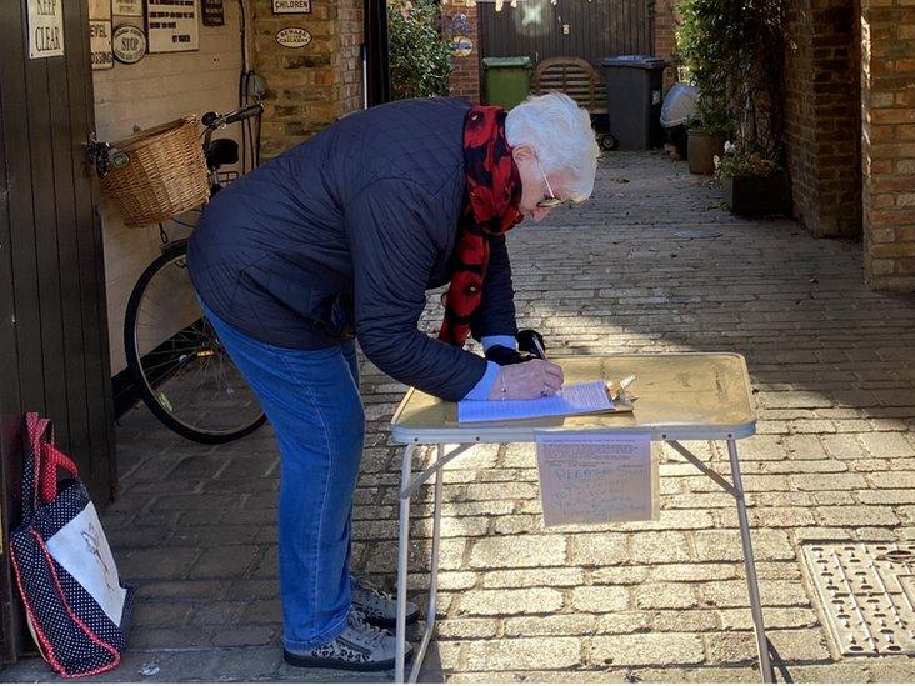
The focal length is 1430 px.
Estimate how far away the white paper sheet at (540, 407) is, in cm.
325.2
